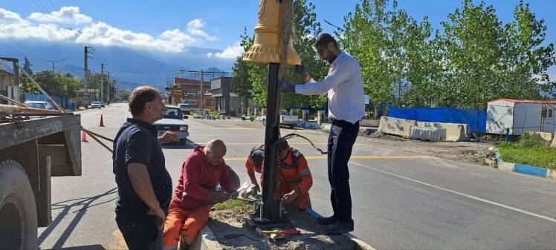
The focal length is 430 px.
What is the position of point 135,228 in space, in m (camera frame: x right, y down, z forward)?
(-0.95, 0.69, 2.86)

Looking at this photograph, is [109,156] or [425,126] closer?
[109,156]

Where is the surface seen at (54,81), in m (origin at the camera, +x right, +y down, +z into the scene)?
(-31.91, -6.27, 60.94)

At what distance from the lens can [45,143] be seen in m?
3.99

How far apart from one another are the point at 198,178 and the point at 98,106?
78544 mm

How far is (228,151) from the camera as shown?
13766mm

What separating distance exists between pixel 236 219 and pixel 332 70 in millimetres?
1962

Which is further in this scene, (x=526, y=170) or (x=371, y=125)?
(x=371, y=125)

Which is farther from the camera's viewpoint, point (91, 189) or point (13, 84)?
point (91, 189)

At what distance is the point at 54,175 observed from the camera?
171 inches

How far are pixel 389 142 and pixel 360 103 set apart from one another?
1744 cm

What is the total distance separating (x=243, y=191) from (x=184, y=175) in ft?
3.46

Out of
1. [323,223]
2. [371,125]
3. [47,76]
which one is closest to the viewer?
[323,223]

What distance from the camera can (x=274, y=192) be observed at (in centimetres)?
412

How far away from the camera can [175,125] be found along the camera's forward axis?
1554 centimetres

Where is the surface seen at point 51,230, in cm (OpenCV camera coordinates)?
(-267, 125, 504)

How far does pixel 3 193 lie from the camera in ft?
8.54

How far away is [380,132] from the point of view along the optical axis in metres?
25.9

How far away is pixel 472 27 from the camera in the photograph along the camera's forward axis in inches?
1105

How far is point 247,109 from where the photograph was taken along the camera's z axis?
5878cm

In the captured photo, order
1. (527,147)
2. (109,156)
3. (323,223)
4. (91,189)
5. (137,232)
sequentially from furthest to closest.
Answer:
(527,147)
(109,156)
(91,189)
(323,223)
(137,232)

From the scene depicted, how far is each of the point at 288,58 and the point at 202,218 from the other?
1826 millimetres

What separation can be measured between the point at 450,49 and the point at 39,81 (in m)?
54.3
